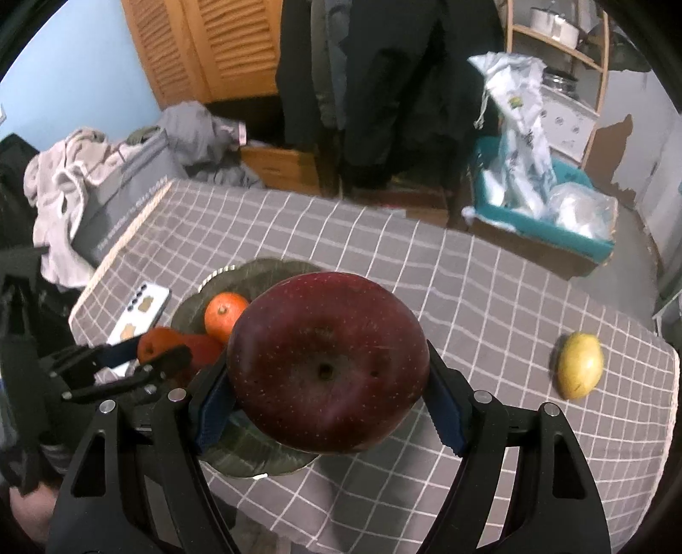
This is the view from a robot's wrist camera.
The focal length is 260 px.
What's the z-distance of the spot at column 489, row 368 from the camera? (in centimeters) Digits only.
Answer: 24
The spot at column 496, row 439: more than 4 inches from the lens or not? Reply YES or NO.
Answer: NO.
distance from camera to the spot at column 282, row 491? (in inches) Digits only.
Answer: 7
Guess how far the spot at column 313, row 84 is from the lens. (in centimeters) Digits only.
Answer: 47
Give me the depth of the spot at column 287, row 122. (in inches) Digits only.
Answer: 23
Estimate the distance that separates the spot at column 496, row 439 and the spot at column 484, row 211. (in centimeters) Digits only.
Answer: 46
